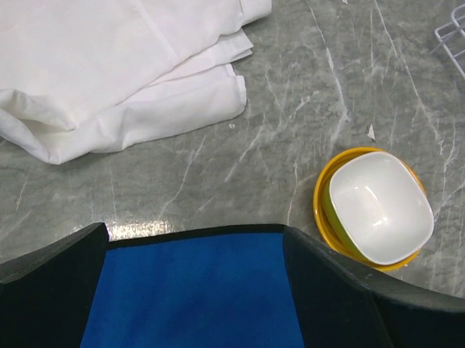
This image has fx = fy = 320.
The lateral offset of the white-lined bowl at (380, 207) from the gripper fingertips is 8 inches to the right.
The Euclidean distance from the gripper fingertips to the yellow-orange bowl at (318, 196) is 8 inches.
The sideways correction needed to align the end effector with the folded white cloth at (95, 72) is 5 inches to the left.
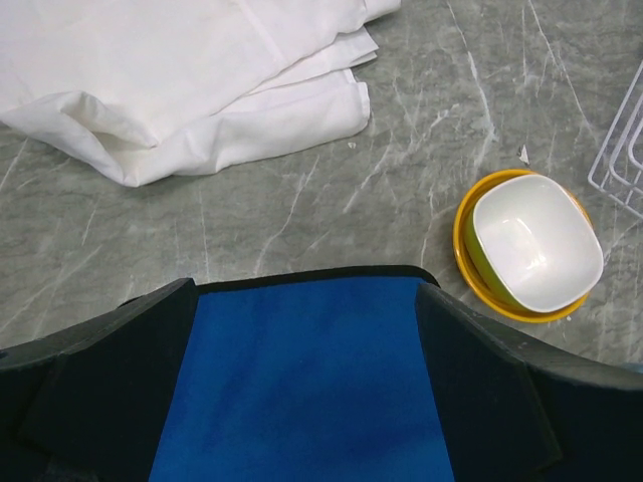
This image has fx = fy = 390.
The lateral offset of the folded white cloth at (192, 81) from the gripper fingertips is 4 inches to the left.
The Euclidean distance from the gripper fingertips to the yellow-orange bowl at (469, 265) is 8 inches.
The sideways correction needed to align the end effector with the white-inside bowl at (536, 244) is 8 inches to the right.
